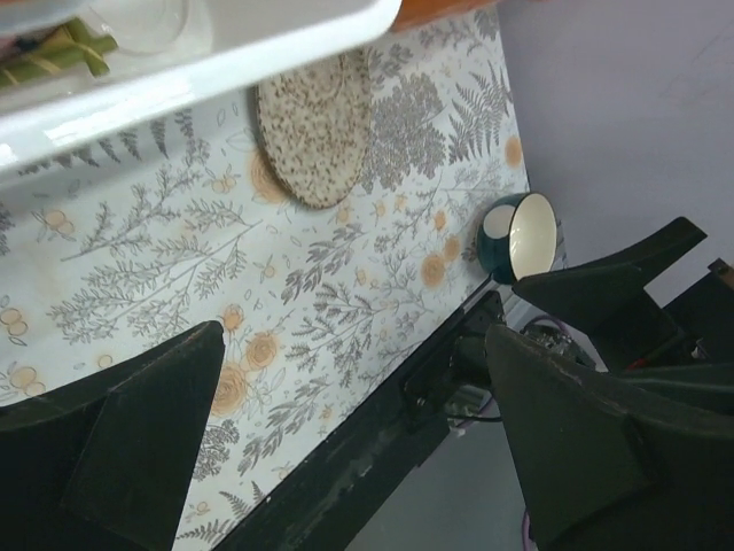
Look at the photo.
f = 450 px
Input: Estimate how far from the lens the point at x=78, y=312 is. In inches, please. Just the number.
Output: 10.8
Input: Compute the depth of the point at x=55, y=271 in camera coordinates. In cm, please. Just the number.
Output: 26.5
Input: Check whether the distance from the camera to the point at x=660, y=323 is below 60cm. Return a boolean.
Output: True
